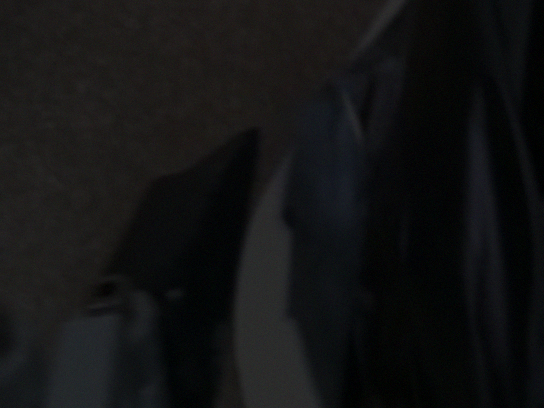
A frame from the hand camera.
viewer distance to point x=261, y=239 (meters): 0.347
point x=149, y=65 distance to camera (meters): 0.359
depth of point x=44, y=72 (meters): 0.338
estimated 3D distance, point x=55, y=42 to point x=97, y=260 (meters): 0.099
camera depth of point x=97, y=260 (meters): 0.329
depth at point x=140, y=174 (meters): 0.346
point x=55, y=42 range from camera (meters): 0.344
